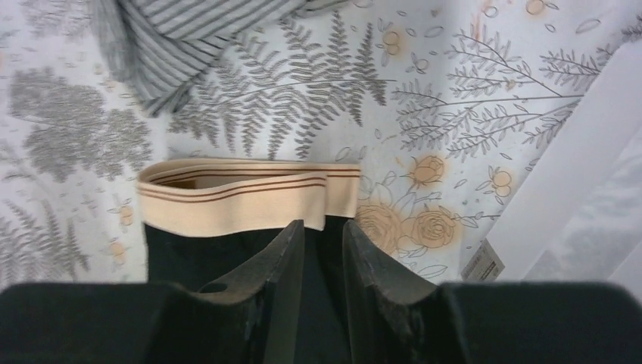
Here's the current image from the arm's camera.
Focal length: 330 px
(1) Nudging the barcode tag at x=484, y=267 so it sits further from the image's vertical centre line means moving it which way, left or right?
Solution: Right.
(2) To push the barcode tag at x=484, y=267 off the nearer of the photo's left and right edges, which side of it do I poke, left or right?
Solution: Left.
